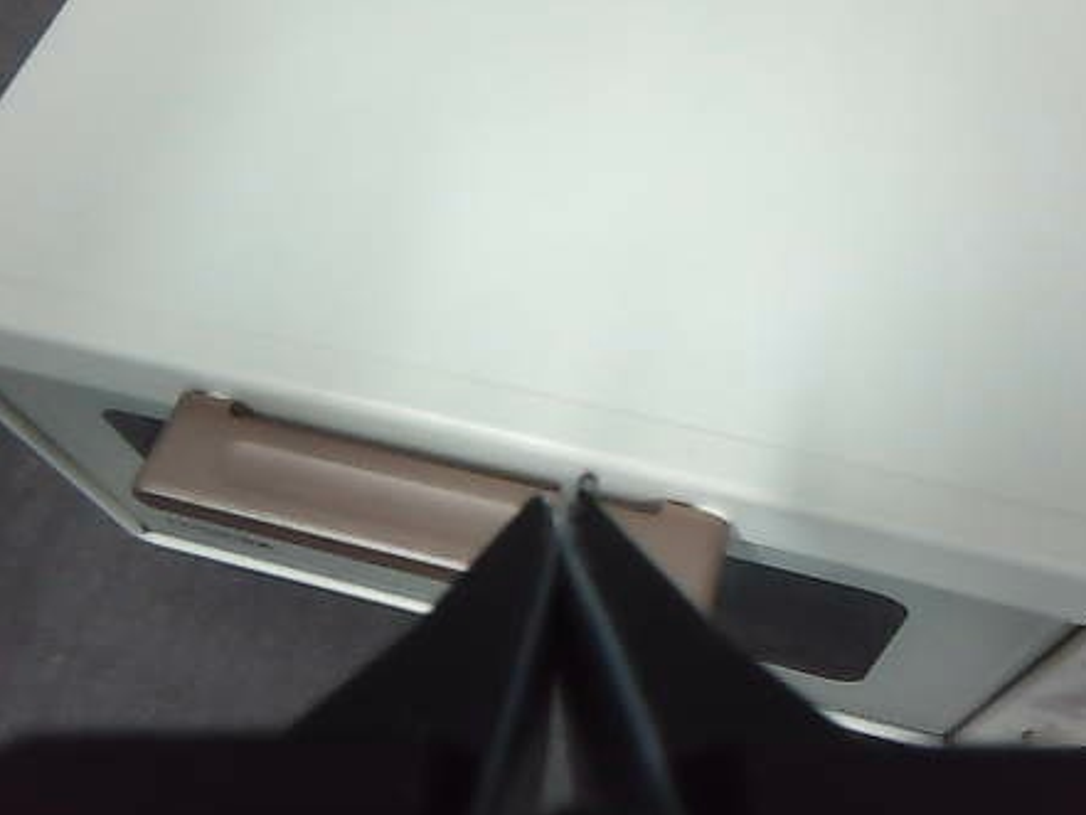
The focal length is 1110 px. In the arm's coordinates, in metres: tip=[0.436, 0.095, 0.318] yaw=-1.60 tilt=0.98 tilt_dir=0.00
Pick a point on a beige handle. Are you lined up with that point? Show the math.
Beige handle: at (331, 496)
Where the gripper would land if it went straight down: (574, 726)
Gap right in the image ≈ -0.055 m
Gap up in the image ≈ 0.051 m
Image right, in the arm's axes = (cos(yaw), sin(yaw)) = (cos(-1.60), sin(-1.60)) = (-0.029, -1.000)
Image up, in the arm's axes = (-sin(yaw), cos(yaw)) = (1.000, -0.029)
Move = gap right · image right + gap up · image up = -0.055 · (-0.029, -1.000) + 0.051 · (1.000, -0.029) = (0.053, 0.054) m
New position = tip + move = (0.436, 0.095) + (0.053, 0.054) = (0.489, 0.149) m
Length of the move = √(0.053² + 0.054²) = 0.076 m
Lined up (within 0.02 m)? 0.076 ≥ 0.02, so no
